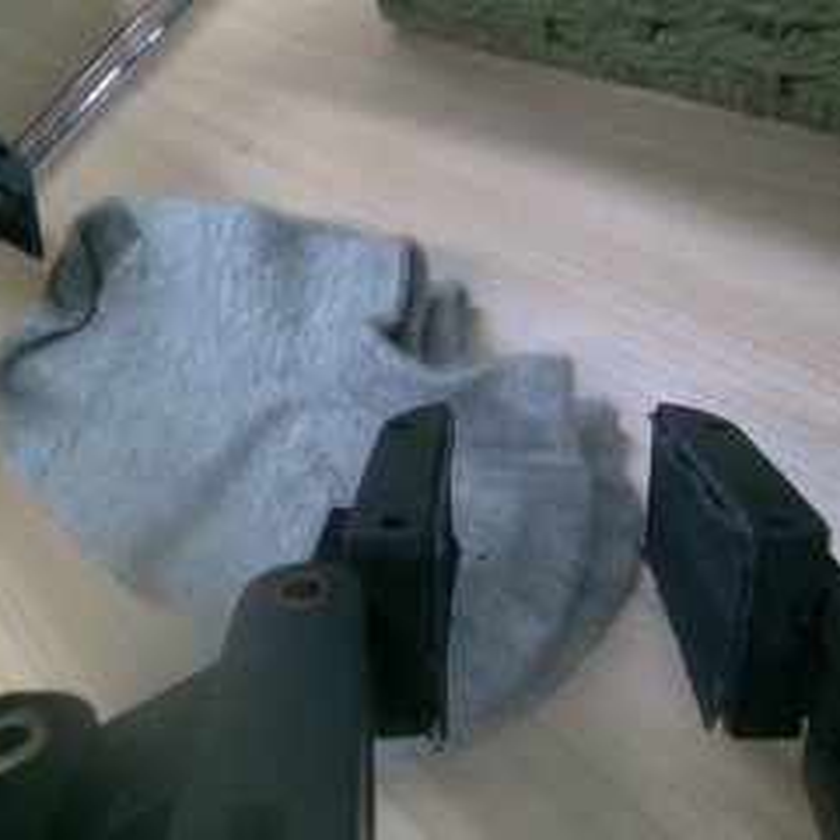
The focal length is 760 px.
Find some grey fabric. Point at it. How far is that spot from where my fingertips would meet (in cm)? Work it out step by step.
Where the fingertips would meet: at (545, 461), depth ≈ 11.2 cm
Grey fabric: at (243, 330), depth ≈ 14.9 cm
Ahead = object depth - fingertip depth = 14.9 - 11.2 = 3.7 cm
Right of the fingertips ≈ -5.6 cm
Down from the fingertips ≈ -2.3 cm
Total distance = √(ahead² + right² + down²) = √(3.7² + (-5.6)² + (-2.3)²) = 7.1 cm
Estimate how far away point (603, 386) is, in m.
0.136
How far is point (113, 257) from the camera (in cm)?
17.2
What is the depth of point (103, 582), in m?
0.159
